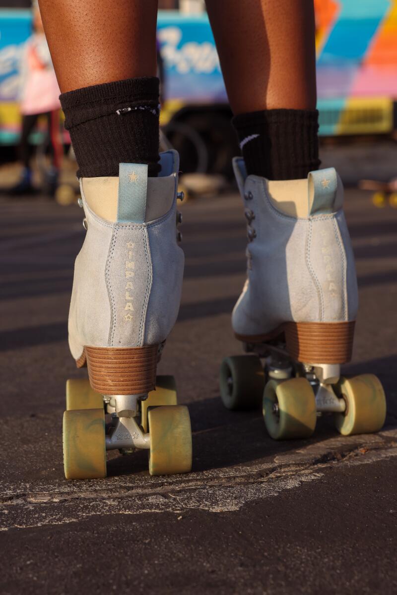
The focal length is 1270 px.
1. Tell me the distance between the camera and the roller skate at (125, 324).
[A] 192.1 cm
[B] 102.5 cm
B
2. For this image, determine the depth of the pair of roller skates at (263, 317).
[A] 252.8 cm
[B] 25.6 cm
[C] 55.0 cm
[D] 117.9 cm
D
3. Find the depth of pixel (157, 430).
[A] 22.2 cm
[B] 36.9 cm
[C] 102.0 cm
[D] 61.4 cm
C
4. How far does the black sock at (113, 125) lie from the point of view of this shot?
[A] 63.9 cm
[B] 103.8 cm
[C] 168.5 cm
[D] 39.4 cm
B
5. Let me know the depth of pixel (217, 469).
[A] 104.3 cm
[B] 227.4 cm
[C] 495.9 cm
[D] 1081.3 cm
A
